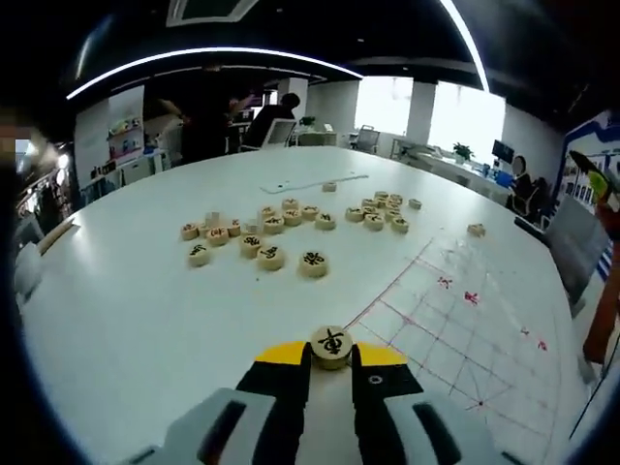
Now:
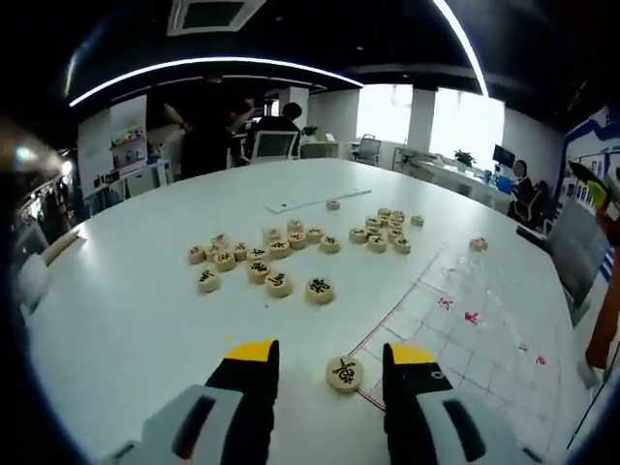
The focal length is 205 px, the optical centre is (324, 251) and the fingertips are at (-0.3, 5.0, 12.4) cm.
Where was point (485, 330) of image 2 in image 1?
[485, 312]
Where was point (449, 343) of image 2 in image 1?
[448, 322]
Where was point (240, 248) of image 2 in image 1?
[234, 224]
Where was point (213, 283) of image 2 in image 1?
[204, 257]
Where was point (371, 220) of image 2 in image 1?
[367, 200]
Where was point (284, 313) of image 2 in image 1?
[276, 285]
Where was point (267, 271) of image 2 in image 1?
[260, 244]
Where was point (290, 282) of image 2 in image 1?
[283, 255]
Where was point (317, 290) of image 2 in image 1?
[311, 262]
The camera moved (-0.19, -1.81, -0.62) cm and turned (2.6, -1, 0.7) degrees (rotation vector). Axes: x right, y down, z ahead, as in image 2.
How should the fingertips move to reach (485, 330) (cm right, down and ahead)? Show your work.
Same point in image 1: (485, 312)
Lens distortion: too large to triangulate
Depth ≈ 15.7 cm
Right of the camera ≈ 17.4 cm
Down from the camera ≈ 8.5 cm
From the fingertips = (right, down, depth) - fingertips = (17.4, 8.5, 15.7) - (-0.3, 5.0, 12.4) = (17.7, 3.5, 3.3) cm
Between the fingers? no
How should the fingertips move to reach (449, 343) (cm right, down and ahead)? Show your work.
Same point in image 1: (448, 322)
Lens distortion: too large to triangulate
Depth ≈ 15.0 cm
Right of the camera ≈ 11.5 cm
Down from the camera ≈ 8.5 cm
From the fingertips = (right, down, depth) - fingertips = (11.5, 8.5, 15.0) - (-0.3, 5.0, 12.4) = (11.8, 3.5, 2.6) cm
Between the fingers? no
